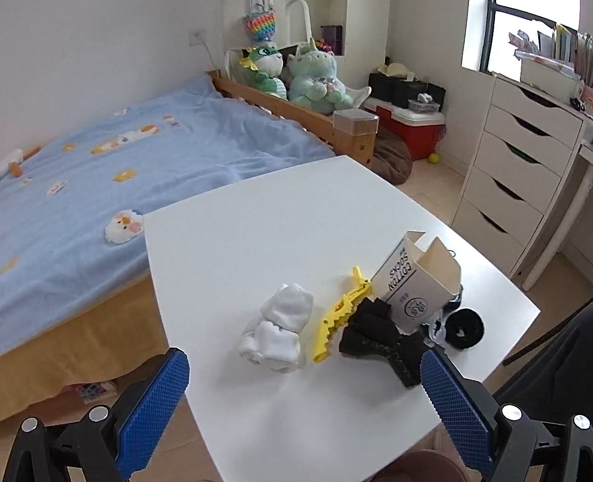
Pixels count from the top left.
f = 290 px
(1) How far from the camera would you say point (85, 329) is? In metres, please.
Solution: 0.396
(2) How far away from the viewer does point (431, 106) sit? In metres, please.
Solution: 1.365
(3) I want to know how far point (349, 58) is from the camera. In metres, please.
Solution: 1.394
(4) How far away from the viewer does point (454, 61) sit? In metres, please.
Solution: 1.236
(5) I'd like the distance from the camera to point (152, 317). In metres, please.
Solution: 0.469
